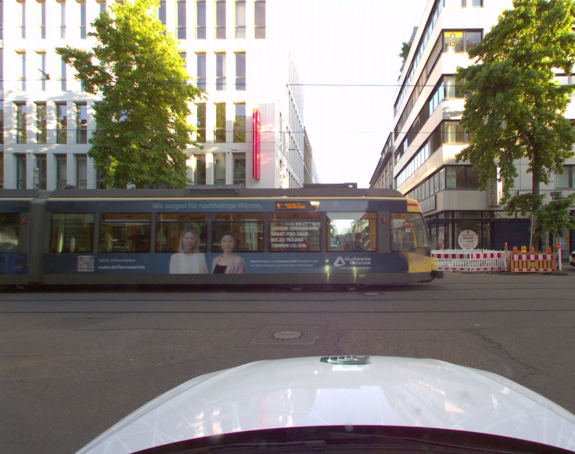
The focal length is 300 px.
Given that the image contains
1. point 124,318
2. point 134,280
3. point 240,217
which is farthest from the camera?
point 240,217

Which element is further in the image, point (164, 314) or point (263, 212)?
point (263, 212)

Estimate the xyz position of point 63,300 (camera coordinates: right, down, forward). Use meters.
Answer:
(-5.99, 2.02, 9.54)

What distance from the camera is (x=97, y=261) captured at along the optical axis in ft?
35.3

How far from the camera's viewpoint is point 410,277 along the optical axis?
29.7ft

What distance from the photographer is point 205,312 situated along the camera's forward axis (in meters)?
7.18

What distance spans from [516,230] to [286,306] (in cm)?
1925

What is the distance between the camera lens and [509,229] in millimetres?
18586

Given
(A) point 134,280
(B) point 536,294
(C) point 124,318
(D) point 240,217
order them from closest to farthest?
(C) point 124,318
(B) point 536,294
(A) point 134,280
(D) point 240,217

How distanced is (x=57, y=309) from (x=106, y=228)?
123 inches

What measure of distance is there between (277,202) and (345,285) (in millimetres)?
3433

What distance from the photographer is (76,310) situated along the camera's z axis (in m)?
8.08

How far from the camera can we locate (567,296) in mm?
7133

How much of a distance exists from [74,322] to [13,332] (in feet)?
2.82

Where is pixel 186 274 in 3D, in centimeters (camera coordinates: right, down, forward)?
(-303, 148, 1018)

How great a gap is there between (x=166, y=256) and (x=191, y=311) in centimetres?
351

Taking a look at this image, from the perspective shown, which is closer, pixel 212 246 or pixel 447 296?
pixel 447 296

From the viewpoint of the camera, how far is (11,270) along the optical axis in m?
11.2

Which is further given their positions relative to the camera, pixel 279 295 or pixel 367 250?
pixel 367 250

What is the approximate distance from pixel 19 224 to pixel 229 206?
9.29 m

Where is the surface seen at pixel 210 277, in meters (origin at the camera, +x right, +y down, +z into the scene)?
(-2.30, 1.58, 10.05)

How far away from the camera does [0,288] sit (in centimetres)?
1149

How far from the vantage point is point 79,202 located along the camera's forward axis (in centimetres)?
1099
